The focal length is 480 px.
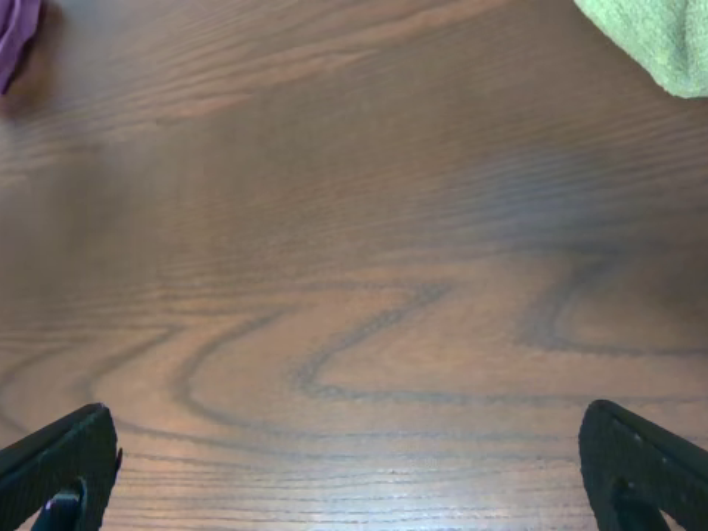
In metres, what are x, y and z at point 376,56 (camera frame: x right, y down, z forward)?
(0.016, -0.149, 0.339)

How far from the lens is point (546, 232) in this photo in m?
0.264

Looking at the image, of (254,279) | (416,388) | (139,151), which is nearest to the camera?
(416,388)

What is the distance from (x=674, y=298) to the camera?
9.16 inches

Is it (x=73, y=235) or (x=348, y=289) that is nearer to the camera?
(x=348, y=289)

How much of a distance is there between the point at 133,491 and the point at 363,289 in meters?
0.211

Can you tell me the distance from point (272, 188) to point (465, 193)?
0.454 feet

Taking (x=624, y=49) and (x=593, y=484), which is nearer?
(x=593, y=484)

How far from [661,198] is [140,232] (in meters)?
0.358

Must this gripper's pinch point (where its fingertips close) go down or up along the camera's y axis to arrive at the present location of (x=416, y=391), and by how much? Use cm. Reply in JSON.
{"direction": "down", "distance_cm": 3.6}

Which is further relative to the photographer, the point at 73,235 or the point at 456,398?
the point at 73,235

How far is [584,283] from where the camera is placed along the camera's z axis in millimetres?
249

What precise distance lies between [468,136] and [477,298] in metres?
0.102

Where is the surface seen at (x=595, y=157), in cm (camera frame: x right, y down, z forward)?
(13.2, -5.9, 26.4)

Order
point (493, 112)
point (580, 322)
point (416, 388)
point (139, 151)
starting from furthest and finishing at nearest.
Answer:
point (139, 151)
point (493, 112)
point (416, 388)
point (580, 322)

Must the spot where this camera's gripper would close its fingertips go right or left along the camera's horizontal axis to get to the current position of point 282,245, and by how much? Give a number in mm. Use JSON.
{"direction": "left", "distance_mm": 46}

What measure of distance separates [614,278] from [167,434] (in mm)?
291

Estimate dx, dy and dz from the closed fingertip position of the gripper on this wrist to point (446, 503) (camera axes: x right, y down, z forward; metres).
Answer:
(0.050, 0.088, 0.151)

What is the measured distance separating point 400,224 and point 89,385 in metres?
0.267

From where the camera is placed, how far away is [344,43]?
35.4 cm

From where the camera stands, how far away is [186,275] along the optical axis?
353 millimetres

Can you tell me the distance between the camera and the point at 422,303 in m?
0.279

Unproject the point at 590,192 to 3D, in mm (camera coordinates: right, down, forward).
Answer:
(128, -39, 260)

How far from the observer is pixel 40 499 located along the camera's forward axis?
0.243 feet

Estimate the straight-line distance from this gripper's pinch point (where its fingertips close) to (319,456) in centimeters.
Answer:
19.9

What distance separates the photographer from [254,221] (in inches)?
13.47

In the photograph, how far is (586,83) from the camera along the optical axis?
277 millimetres
